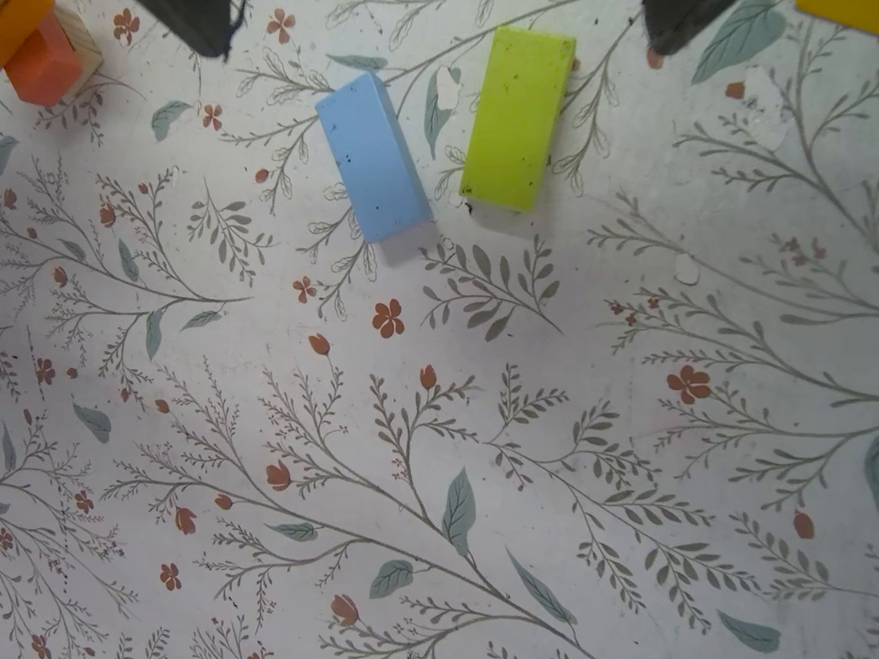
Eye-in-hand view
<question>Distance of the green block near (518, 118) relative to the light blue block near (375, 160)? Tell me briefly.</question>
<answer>Looks like 6.0 centimeters.</answer>
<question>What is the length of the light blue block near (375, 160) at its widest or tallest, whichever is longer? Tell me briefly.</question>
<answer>I'd put the light blue block near (375, 160) at 6.2 centimeters.</answer>
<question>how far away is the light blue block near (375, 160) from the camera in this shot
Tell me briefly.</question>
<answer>Its depth is about 18.5 centimeters.</answer>
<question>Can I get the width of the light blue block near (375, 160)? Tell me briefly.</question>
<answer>Around 3.1 centimeters, I'd say.</answer>
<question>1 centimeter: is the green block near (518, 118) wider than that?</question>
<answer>Yes</answer>
